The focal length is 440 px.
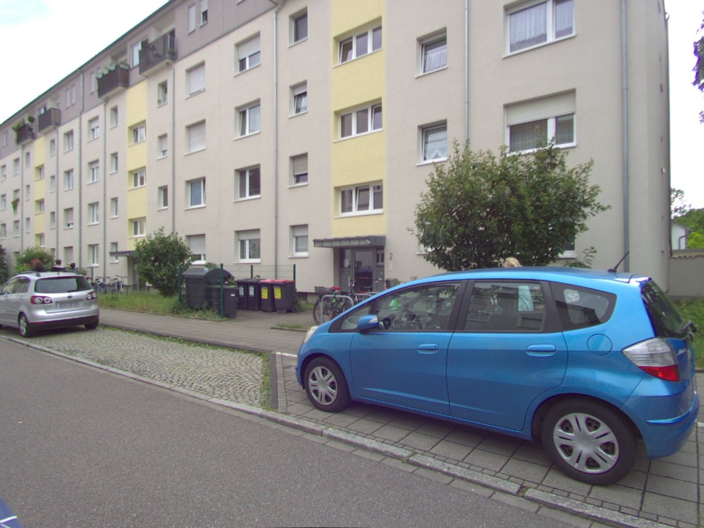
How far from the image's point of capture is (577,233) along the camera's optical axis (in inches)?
381

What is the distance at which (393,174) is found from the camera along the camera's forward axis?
14.5 metres

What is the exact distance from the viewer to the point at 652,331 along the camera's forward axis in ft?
10.2

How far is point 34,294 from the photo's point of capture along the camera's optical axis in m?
10.1

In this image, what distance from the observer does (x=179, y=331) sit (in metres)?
10.6

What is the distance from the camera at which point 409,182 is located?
14191 mm

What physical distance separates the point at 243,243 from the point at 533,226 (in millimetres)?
14101

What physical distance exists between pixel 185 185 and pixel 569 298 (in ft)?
70.0

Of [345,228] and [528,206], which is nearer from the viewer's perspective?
[528,206]

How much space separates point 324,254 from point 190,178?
31.2 ft

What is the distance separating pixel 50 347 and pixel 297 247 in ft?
32.6

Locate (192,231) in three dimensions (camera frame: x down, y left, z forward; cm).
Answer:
(-157, 790, 2126)

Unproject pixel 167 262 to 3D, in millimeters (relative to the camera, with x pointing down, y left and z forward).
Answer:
(-66, 7463, 17284)

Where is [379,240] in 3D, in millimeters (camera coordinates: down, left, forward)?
(-736, -901, 14490)

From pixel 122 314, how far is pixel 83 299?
359cm

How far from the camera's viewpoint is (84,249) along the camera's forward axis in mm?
28711

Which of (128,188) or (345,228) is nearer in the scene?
(345,228)

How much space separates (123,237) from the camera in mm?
25500

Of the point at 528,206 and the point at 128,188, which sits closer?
the point at 528,206

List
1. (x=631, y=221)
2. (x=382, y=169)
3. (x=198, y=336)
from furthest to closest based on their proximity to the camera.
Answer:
1. (x=382, y=169)
2. (x=631, y=221)
3. (x=198, y=336)

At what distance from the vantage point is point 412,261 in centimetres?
1413

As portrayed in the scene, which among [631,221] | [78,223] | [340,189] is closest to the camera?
[631,221]

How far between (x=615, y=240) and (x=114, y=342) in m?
12.0
